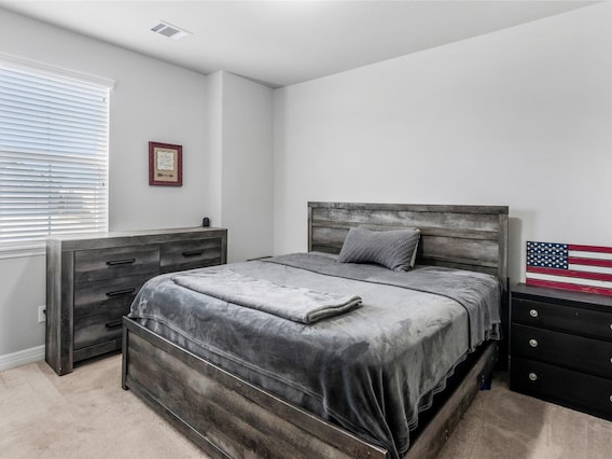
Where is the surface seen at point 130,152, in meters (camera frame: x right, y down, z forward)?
(-1.64, -0.72, 3.44)

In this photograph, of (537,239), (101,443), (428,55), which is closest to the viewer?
(101,443)

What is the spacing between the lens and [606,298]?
90.1 inches

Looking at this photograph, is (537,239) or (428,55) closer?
(537,239)

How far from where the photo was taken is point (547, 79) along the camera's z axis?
106 inches

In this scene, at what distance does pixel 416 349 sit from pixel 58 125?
3164 mm

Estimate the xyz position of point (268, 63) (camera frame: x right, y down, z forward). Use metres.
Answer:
(-0.36, -1.63, 3.61)

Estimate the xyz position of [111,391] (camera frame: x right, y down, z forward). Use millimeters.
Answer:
(-1259, 1050, 2379)

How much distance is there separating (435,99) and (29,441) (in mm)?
3643

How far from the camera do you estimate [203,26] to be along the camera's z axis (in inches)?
113

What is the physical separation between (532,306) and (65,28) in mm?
4029

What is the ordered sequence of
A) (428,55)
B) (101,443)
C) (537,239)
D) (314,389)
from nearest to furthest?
(314,389) → (101,443) → (537,239) → (428,55)

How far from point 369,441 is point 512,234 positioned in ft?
7.32

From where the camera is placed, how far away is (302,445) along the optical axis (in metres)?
1.39

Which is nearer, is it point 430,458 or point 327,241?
point 430,458

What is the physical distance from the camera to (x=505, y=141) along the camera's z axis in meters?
2.87

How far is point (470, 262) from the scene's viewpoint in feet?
9.53

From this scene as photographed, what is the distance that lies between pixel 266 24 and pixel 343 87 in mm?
1255

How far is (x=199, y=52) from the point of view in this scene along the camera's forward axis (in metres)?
3.38

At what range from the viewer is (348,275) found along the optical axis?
263cm

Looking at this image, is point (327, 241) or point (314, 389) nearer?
point (314, 389)

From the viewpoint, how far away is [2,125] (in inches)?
105

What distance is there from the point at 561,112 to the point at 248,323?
8.60 ft
